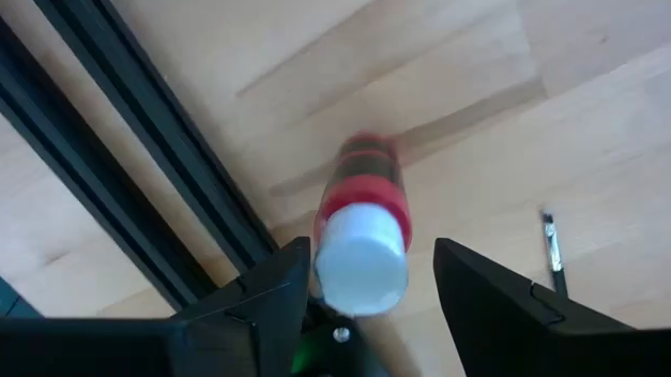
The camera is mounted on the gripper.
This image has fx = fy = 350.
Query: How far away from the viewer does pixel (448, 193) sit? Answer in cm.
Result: 18.9 centimetres.
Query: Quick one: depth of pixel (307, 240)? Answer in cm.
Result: 10.6 centimetres.
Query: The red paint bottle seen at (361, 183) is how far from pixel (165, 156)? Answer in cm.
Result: 11.1 centimetres.
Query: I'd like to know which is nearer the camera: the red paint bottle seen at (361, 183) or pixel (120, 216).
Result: The red paint bottle seen at (361, 183).
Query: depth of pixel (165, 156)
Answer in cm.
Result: 17.6 centimetres.
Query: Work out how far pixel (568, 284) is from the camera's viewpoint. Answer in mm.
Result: 203 millimetres.
